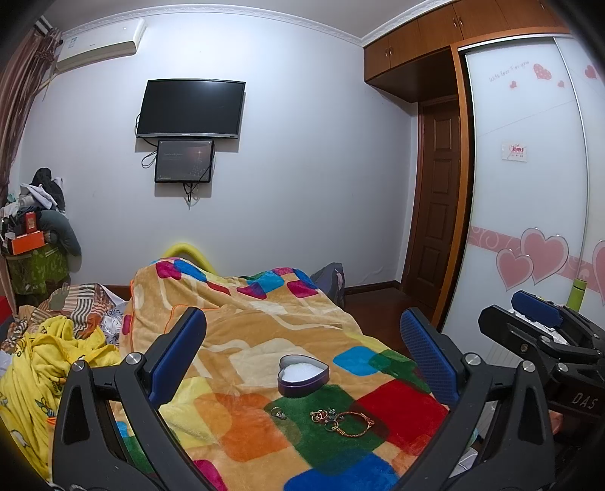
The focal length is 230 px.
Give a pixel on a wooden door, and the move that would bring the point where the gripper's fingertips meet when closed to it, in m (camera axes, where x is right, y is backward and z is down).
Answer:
[435,212], offset (1.234, -1.775, -0.327)

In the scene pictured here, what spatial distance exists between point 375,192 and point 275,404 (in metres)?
2.003

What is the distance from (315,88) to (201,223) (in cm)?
139.9

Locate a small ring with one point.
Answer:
(279,414)

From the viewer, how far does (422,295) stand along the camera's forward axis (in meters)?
2.036

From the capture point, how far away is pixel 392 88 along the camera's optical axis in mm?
1747

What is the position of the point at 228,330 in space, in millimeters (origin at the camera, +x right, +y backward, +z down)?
(-181, -521, 214)

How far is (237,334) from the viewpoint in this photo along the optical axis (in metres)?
0.515

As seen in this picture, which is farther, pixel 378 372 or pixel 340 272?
pixel 340 272

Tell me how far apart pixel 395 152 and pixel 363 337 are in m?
2.009

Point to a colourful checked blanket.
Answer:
(250,427)

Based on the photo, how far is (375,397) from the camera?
0.341 meters

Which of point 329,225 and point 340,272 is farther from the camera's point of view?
point 329,225

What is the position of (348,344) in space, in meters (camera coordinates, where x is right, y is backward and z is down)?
(0.111, -0.521, 0.246)

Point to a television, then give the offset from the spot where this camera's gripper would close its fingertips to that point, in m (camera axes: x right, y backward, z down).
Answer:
(191, 108), offset (-0.745, -1.106, -0.935)

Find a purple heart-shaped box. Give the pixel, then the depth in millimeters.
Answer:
(303, 375), 396 millimeters

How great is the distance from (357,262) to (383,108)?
60.51 inches

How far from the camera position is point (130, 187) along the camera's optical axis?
1.253m

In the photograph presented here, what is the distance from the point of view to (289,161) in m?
1.671

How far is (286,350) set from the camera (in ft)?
1.651

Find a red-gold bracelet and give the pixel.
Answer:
[354,424]

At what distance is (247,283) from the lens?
1031 millimetres

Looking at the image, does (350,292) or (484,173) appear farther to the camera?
(350,292)
